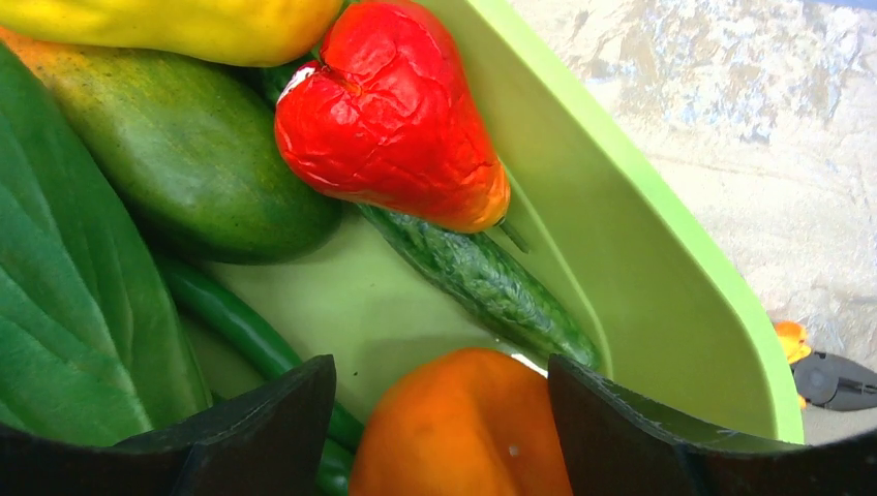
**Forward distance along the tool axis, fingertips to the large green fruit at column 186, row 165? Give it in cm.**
roughly 2.0 cm

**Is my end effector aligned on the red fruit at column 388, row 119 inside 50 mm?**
no

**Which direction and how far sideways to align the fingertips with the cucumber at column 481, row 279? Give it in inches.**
right by 0.5 in

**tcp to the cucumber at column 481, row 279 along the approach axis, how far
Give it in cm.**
roughly 1.6 cm

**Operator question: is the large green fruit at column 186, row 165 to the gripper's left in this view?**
yes

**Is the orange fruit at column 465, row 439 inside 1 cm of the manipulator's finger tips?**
no

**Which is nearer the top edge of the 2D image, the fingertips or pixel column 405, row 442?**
the fingertips

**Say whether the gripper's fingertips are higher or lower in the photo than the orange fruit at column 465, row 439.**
higher

